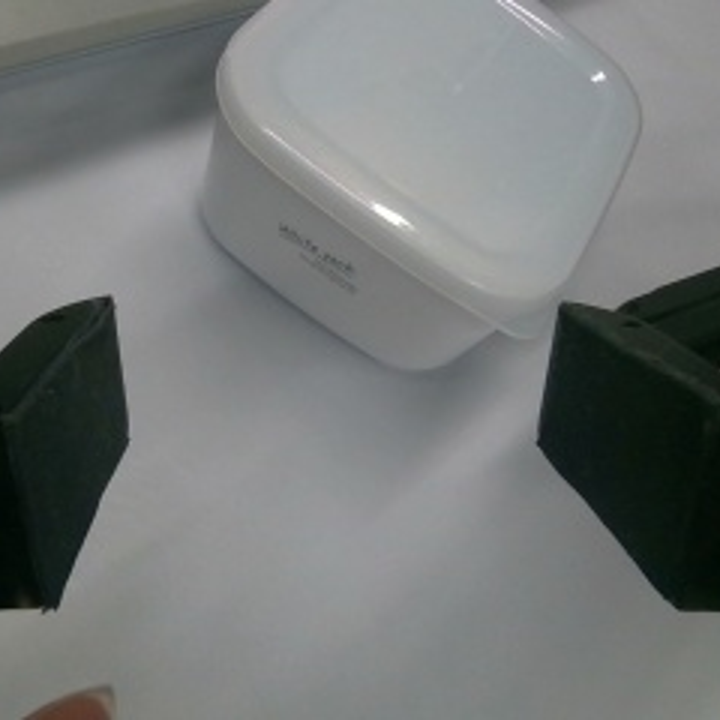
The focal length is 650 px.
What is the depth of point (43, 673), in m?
0.151
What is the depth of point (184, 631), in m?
0.165
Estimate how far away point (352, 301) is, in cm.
19.0
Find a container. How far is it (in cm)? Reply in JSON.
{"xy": [427, 166], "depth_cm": 16.8}
